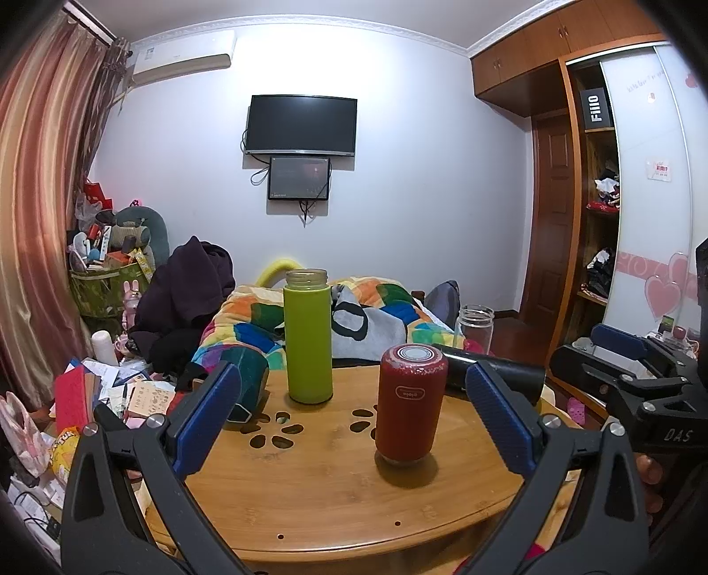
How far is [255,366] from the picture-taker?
13.04 inches

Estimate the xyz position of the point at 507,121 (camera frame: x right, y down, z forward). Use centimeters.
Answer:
(146.6, -156.7, 195.1)

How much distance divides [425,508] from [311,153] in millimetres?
1855

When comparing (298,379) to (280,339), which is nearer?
(298,379)

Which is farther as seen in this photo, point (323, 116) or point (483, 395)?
point (323, 116)

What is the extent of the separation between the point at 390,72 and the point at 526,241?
1.98 meters

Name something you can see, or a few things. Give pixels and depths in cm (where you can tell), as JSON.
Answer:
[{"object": "red cup", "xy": [412, 405], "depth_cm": 20.8}, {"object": "colourful blanket", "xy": [387, 306]}, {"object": "round wooden table", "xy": [336, 496], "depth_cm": 19.9}, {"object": "green cup", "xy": [308, 339], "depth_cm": 33.6}]

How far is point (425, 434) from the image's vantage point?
0.718ft

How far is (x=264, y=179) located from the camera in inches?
66.00

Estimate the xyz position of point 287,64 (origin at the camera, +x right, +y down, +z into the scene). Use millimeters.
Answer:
(-490, -1622, 1461)

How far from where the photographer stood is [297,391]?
13.74 inches

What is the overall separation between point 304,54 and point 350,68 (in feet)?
1.23

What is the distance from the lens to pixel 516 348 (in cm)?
181.3

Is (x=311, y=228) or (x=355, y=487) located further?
(x=311, y=228)

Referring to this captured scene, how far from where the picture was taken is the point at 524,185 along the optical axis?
2152mm

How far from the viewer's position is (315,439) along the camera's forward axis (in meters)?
0.28

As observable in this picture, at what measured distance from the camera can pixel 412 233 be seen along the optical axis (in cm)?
201.1

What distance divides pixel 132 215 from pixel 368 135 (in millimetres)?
1800
